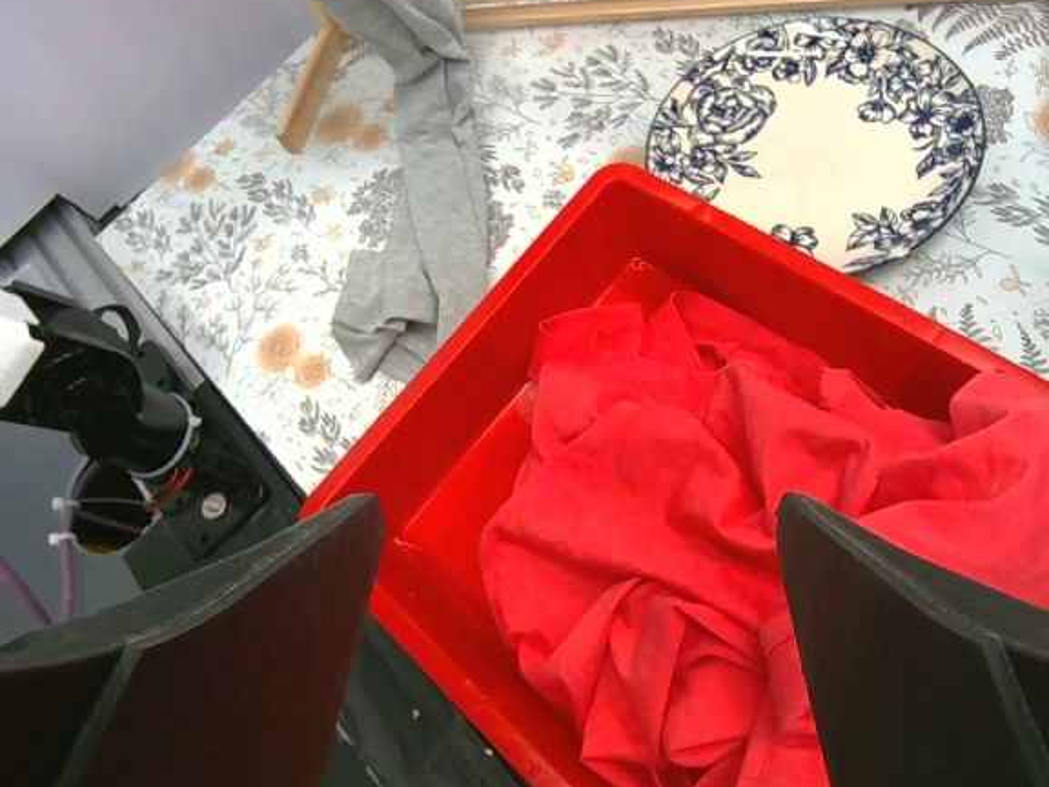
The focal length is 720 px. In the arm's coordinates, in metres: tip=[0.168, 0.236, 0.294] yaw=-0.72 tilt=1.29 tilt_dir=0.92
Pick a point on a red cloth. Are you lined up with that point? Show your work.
Red cloth: at (638, 600)
Spot straight below the gripper: (687, 625)
Offset right in the picture ≈ -0.025 m
Offset up in the picture ≈ 0.014 m
Picture right, in the arm's axes = (cos(yaw), sin(yaw)) = (cos(-0.72), sin(-0.72)) = (0.752, -0.659)
Picture up, in the arm's axes = (-sin(yaw), cos(yaw)) = (0.659, 0.752)
Move = offset right × picture right + offset up × picture up = -0.025 × (0.752, -0.659) + 0.014 × (0.659, 0.752) = (-0.010, 0.027) m
Target = tip + move = (0.168, 0.236) + (-0.010, 0.027) = (0.158, 0.263) m
Length of the move = √((-0.010)² + 0.027²) = 0.029 m
Lined up (within 0.02 m)? 0.029 ≥ 0.02, so no
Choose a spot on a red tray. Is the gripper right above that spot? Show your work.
Red tray: at (439, 459)
Spot straight below the gripper: (687, 625)
Offset right in the picture ≈ -0.159 m
Offset up in the picture ≈ 0.115 m
Picture right, in the arm's axes = (cos(yaw), sin(yaw)) = (cos(-0.72), sin(-0.72)) = (0.752, -0.659)
Picture up, in the arm's axes = (-sin(yaw), cos(yaw)) = (0.659, 0.752)
Move = offset right × picture right + offset up × picture up = -0.159 × (0.752, -0.659) + 0.115 × (0.659, 0.752) = (-0.044, 0.191) m
Target = tip + move = (0.168, 0.236) + (-0.044, 0.191) = (0.124, 0.427) m
Length of the move = √((-0.044)² + 0.191²) = 0.196 m
Lined up (within 0.02 m)? 0.196 ≥ 0.02, so no
